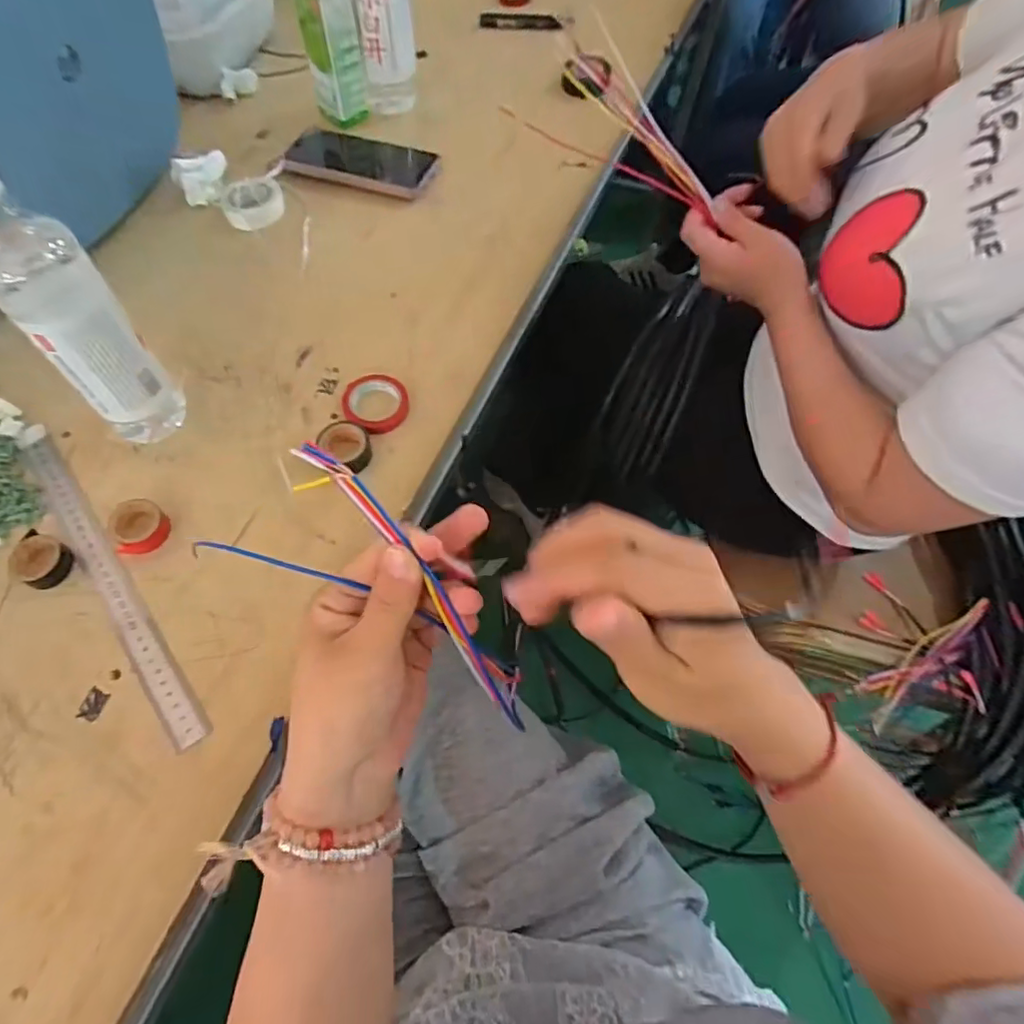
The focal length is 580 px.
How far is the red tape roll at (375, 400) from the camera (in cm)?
48.6
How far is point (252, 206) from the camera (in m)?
0.593
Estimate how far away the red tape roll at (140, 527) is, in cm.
43.0
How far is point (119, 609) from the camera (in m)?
0.425
